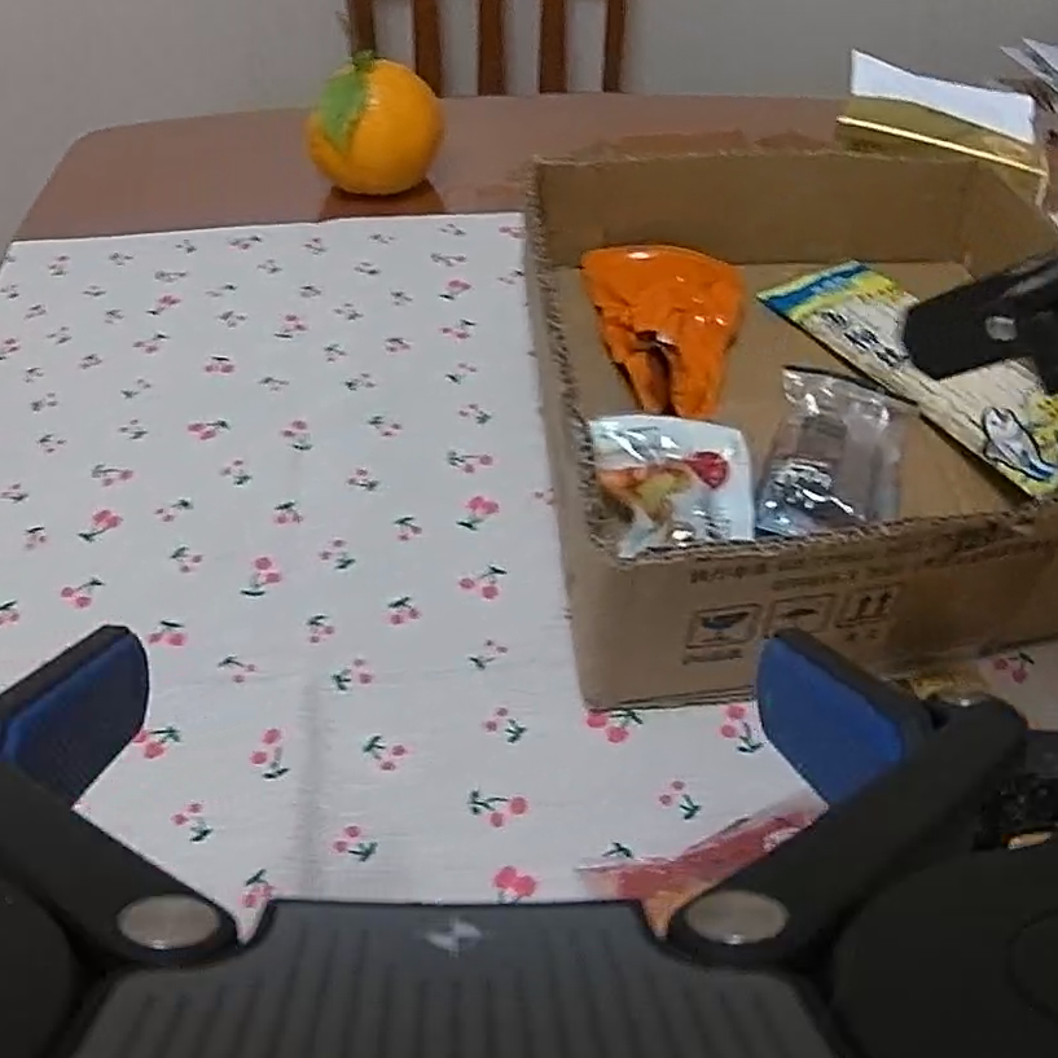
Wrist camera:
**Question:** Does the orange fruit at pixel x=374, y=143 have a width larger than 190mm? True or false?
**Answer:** false

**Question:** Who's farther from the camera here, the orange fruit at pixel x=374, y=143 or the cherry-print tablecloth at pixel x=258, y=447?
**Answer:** the orange fruit

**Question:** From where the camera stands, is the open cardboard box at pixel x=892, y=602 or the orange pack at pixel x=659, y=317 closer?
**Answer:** the open cardboard box

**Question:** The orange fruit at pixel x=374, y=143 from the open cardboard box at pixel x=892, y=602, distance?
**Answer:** 37.7cm

